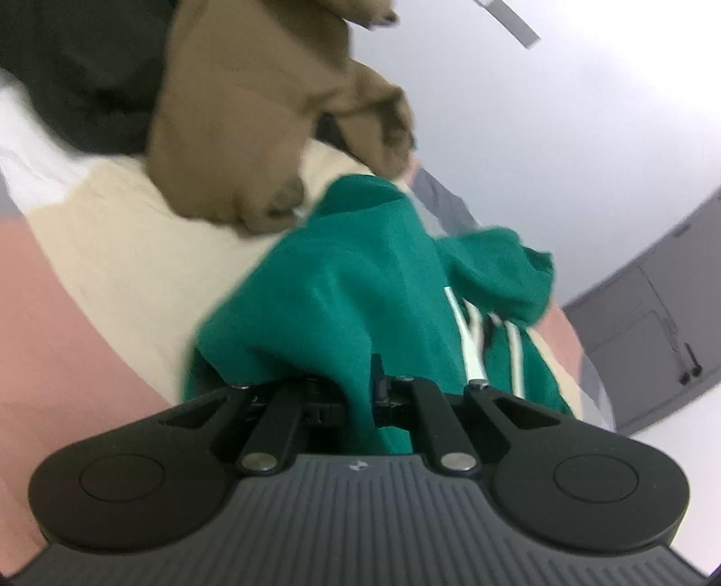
Prompt: What distance separates the brown garment at <253, 113> from the camera?
Response: 9 inches

Prompt: What distance separates the spot at <103, 89> from the camera?
Response: 6 inches

Prompt: What distance separates the spot at <440, 60> from the camera?
Response: 47 inches

Prompt: What distance separates the spot at <227, 258> from the camera?
Response: 9 inches

Prompt: What distance separates the spot at <277, 93> from the camera?
Response: 10 inches

